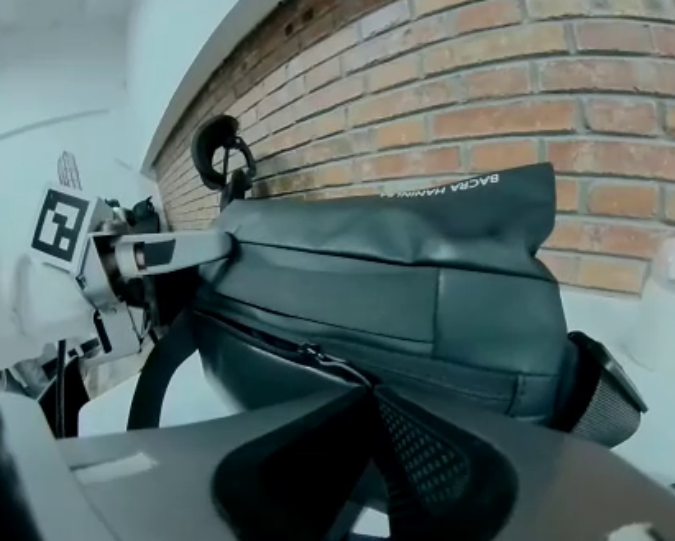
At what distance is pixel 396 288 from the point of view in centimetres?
11.2

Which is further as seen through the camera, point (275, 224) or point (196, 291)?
point (196, 291)

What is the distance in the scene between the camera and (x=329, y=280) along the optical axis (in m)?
0.143

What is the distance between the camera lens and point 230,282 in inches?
8.03

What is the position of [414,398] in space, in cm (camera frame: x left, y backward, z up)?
(-3.0, -8.9, -5.2)

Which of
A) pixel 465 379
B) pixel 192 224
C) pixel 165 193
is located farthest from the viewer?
pixel 165 193

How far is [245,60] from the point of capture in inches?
25.11

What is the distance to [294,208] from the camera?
0.658ft

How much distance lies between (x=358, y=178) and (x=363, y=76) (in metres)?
0.210

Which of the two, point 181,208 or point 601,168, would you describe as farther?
point 181,208

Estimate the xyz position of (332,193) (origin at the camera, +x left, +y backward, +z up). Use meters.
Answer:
(0.015, -0.585, 0.186)

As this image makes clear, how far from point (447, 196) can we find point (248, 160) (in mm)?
675

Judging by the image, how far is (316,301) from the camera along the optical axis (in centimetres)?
14.8

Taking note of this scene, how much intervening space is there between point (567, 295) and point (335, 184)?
52.0 centimetres

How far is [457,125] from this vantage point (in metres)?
0.335

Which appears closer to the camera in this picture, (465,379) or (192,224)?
(465,379)

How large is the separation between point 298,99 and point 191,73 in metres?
0.496

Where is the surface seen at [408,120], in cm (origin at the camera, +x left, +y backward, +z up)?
(-12.0, -39.0, 27.0)

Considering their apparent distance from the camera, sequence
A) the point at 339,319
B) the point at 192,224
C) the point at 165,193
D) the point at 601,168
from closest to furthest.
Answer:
the point at 339,319
the point at 601,168
the point at 192,224
the point at 165,193

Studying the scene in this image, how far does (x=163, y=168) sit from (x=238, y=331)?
7.311ft

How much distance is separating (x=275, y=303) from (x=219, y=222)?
0.151m

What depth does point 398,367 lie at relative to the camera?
0.111 metres

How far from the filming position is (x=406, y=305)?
0.345 ft
